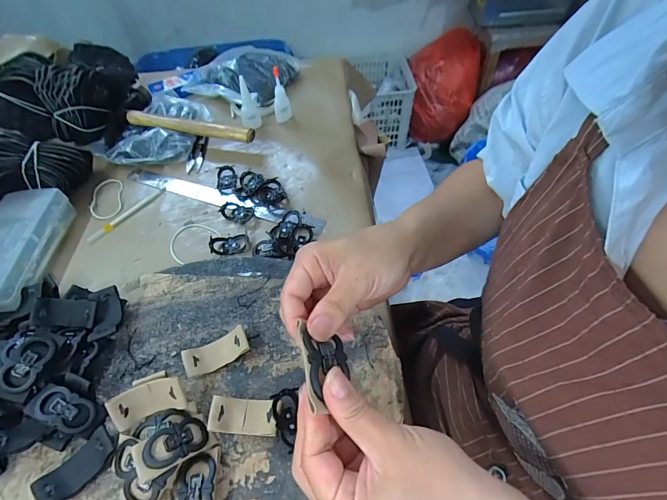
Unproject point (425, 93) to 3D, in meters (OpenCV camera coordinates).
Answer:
(0.343, -0.586, 1.297)

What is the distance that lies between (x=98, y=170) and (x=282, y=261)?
32.6cm

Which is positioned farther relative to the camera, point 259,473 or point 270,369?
point 270,369

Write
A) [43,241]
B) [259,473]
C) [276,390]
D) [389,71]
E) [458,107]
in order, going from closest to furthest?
[259,473], [276,390], [43,241], [458,107], [389,71]

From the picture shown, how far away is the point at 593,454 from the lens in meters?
0.192

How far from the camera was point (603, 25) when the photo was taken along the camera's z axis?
0.211 m

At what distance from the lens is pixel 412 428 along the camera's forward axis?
198 millimetres

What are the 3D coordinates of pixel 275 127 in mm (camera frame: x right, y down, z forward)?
(-96, -204, 575)

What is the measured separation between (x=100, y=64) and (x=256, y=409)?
0.554 m

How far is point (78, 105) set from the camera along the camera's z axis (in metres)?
0.468

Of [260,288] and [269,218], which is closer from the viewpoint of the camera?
[260,288]

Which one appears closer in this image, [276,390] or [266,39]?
[276,390]

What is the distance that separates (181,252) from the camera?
1.404 feet

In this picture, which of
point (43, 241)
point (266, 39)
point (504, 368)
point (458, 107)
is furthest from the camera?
point (458, 107)

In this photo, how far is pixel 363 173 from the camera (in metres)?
0.506

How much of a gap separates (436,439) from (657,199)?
17.1 cm

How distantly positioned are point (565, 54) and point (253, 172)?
14.84 inches

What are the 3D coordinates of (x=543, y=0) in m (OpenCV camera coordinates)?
(0.666, -0.792, 1.096)

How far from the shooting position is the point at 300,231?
16.99 inches

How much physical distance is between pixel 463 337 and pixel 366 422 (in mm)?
228

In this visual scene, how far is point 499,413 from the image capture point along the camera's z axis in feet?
0.915

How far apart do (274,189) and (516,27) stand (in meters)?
1.170

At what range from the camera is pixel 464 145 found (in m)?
1.362
